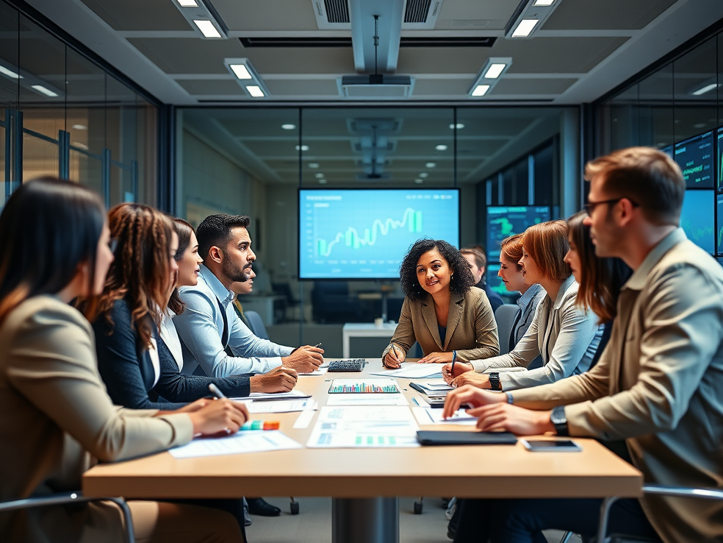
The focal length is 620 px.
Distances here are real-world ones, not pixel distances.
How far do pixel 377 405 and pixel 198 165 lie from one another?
5.52 meters

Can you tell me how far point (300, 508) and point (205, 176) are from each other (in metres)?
4.57

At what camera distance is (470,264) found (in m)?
4.72

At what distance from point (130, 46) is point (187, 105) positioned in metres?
1.90

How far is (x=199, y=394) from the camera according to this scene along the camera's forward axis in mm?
2277

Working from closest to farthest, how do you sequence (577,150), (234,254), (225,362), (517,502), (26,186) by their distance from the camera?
(26,186), (517,502), (225,362), (234,254), (577,150)

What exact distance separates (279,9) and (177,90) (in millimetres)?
2242

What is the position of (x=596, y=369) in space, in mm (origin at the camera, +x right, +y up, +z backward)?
(713, -298, -1881)

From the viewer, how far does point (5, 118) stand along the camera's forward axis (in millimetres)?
3817

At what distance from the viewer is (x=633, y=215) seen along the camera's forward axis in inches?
64.2

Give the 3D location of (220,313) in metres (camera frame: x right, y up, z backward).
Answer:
(-0.69, -0.20, -3.01)

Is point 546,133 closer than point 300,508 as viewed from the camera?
No

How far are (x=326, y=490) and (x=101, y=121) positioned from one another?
4.92 meters

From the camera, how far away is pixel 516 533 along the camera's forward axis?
1.66m

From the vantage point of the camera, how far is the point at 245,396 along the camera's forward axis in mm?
2348

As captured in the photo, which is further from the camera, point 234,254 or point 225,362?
point 234,254

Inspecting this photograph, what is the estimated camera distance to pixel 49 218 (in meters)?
1.37

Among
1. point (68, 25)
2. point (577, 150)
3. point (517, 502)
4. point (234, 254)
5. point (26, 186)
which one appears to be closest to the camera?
point (26, 186)

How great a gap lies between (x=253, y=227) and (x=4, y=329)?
5.77 m

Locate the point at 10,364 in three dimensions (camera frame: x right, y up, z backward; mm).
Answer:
(-739, -196, -1310)

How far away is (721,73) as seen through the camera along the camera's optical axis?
4.48 meters

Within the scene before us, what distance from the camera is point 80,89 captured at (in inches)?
197

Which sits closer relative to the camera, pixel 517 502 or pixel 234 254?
pixel 517 502
